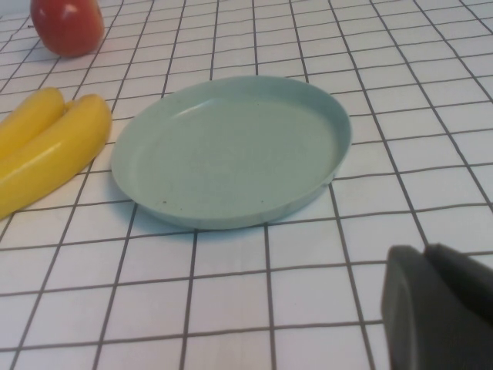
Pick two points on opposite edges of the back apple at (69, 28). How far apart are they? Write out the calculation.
Physical span ~ 7.9 cm
Opposite edges: (35, 28), (104, 28)
Span in pixels = 104 - 35 = 69 px
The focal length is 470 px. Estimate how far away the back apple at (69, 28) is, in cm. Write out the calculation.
Distance = focal length * physical span / span in pixels = 470 * 7.9 / 69 = 53.8 cm
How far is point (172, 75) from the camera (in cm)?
52.5
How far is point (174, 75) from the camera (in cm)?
52.3
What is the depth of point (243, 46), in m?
0.559
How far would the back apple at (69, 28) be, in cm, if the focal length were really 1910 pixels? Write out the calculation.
Distance = focal length * physical span / span in pixels = 1910 * 7.9 / 69 = 218.7 cm
